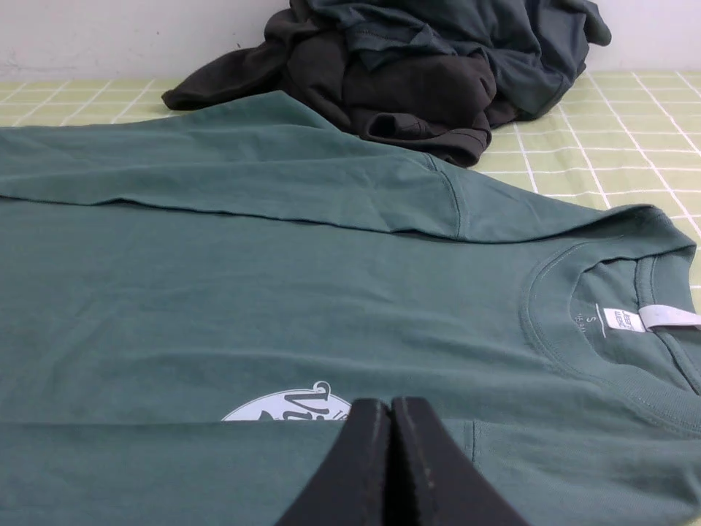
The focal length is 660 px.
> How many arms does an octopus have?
Eight
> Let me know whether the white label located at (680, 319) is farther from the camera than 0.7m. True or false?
false
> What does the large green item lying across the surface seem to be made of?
Soft woven or knit fabric
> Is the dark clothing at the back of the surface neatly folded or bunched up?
Bunched up in a heap
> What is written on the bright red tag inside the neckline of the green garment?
The tag inside the neckline is white, not red.
